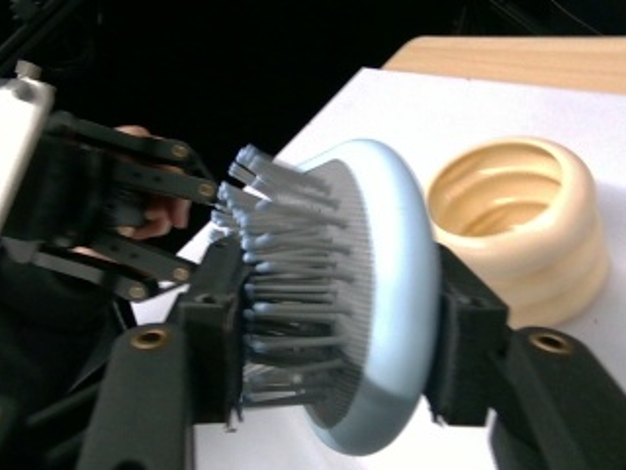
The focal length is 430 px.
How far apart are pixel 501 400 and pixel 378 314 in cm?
2.4

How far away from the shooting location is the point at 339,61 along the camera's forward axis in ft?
4.373

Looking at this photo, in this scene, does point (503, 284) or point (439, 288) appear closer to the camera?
point (439, 288)

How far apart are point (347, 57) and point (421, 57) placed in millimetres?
768

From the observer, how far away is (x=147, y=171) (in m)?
0.195

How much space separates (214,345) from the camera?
0.071 m

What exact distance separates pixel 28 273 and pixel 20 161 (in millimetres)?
137

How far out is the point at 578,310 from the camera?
0.929ft

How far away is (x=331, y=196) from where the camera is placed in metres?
0.096

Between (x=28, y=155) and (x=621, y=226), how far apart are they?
364 mm

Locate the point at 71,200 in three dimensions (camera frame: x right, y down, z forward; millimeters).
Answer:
(-113, -16, 190)

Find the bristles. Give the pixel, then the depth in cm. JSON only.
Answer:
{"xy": [288, 284], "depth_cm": 8.8}

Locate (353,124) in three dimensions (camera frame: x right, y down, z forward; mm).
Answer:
(53, -150, 581)

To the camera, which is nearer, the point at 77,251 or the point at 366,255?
the point at 366,255

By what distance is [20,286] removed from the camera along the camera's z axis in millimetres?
264

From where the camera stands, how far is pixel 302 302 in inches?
3.44

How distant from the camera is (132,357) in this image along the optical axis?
0.061 metres

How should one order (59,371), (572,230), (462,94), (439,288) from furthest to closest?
(462,94), (59,371), (572,230), (439,288)
